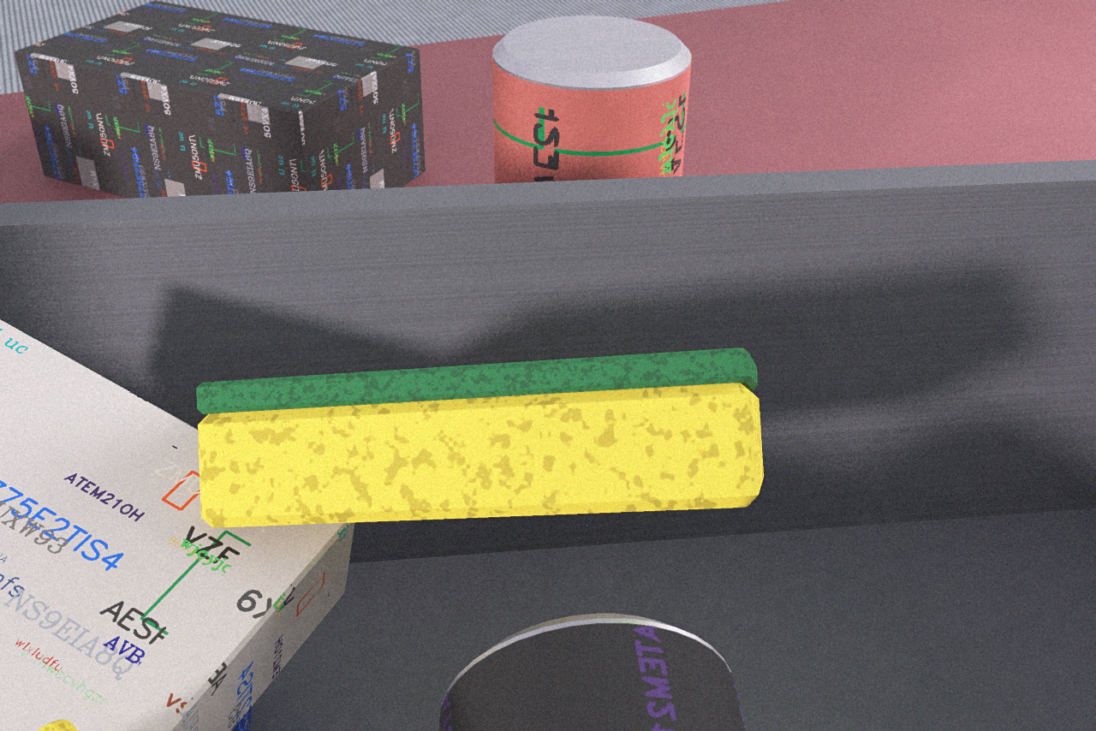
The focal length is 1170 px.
the sponge at (483, 441) depth (from camera) (cm) = 20.9
the box at (221, 106) depth (cm) = 51.2
straight-line distance the box at (221, 106) to the surface at (419, 42) (cm) = 319.2
real distance the sponge at (483, 441) to the surface at (246, 384) (cm) = 4.7
